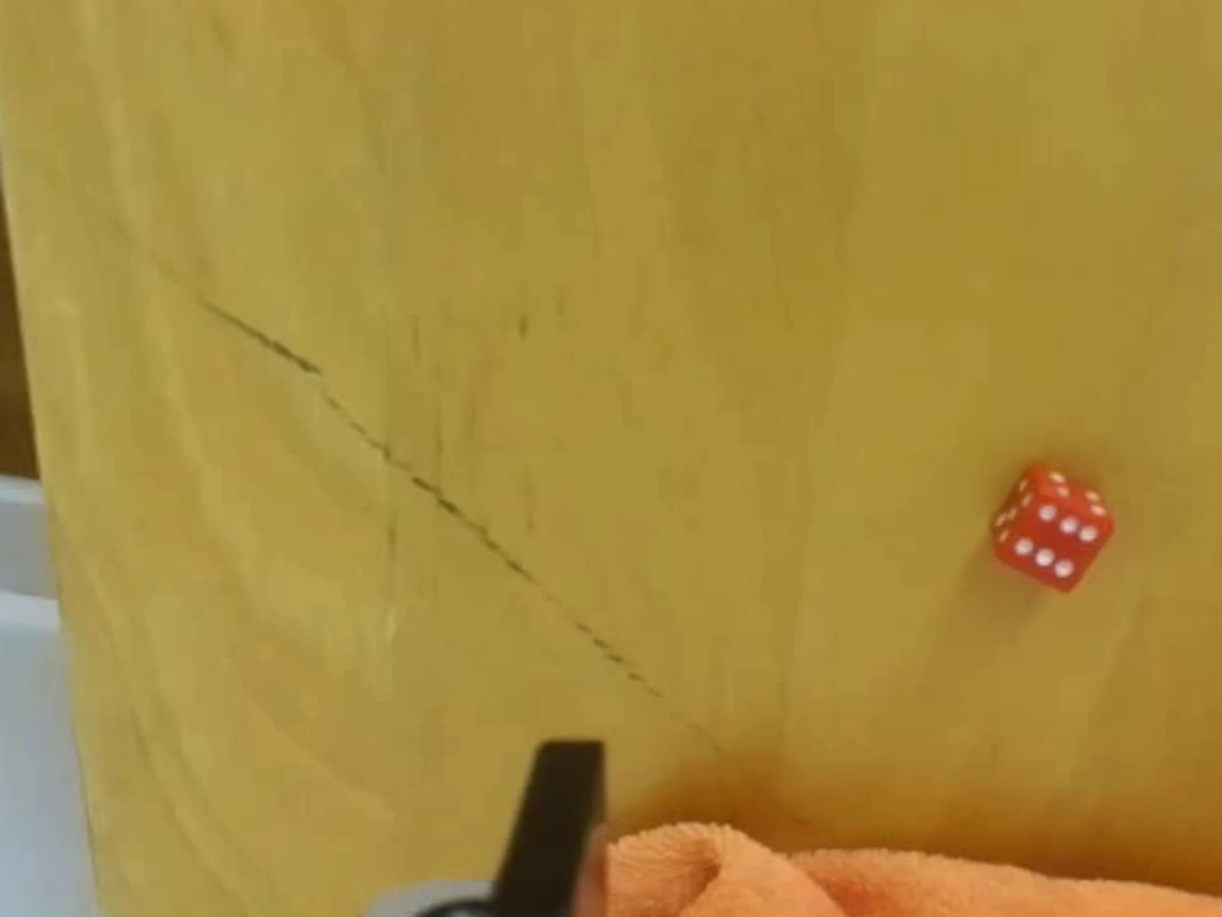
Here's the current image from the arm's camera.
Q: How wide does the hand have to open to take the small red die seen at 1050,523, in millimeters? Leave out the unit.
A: 19
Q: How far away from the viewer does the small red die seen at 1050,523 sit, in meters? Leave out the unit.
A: 0.25
